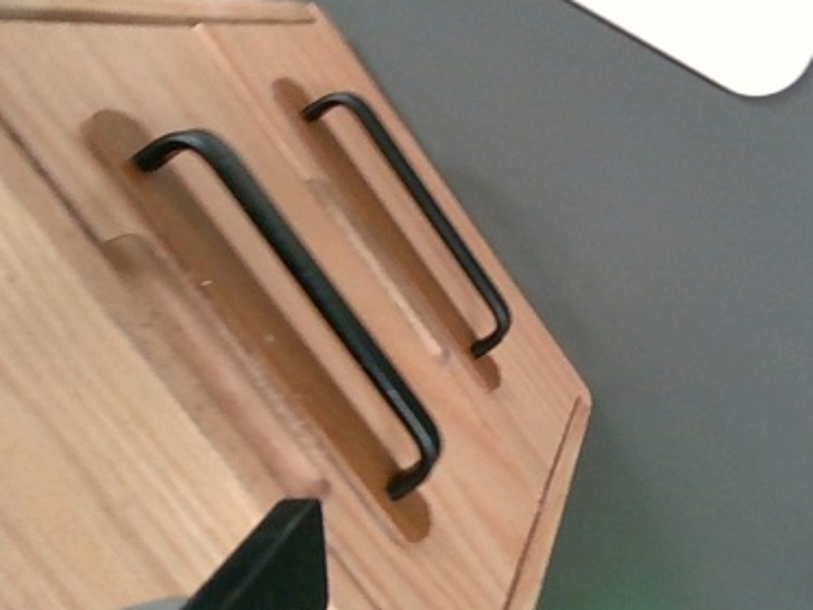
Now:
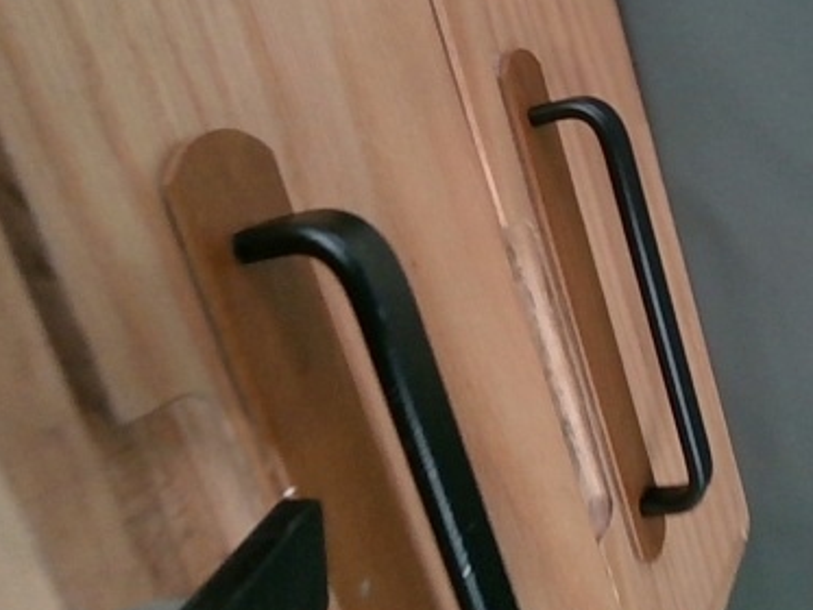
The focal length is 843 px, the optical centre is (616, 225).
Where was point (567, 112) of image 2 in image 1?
[327, 104]
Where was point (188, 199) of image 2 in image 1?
[101, 141]
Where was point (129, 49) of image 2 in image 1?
[46, 74]
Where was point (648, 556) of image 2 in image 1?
[489, 386]
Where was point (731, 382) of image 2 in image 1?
[535, 293]
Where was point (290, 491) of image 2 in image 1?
[206, 283]
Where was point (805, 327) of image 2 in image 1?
[567, 230]
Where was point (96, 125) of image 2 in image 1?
[43, 107]
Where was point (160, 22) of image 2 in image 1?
[57, 62]
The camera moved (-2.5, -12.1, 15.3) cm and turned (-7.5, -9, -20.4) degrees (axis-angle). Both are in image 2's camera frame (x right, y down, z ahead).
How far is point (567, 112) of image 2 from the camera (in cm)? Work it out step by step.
Match in image 1: (327, 104)
Lens distortion: small
Corrected for the turn = (327, 104) rotated by (7.5, 9, 20.4) degrees = (537, -74)
Parallax in y = -74 - 112 = -186 px
Pixels from centre = -74 - 225 = -299 px
Depth = (focal length · move down - pixels from centre · move ahead) / parallax = (843 · (-12.1) - (-299) · 15.3) / (-186) = (-10200.3 - (-4574.7)) / (-186) = -5625.6 / (-186) = 30.2 cm
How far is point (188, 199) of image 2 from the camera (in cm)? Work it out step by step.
Match in image 1: (101, 141)
Lens distortion: small
Corrected for the turn = (101, 141) rotated by (7.5, 9, 20.4) degrees = (328, -106)
Parallax in y = -106 - 199 = -305 px
Pixels from centre = -106 - 225 = -331 px
Depth = (focal length · move down - pixels from centre · move ahead) / parallax = (843 · (-12.1) - (-331) · 15.3) / (-305) = (-10200.3 - (-5064.3)) / (-305) = -5136 / (-305) = 16.8 cm
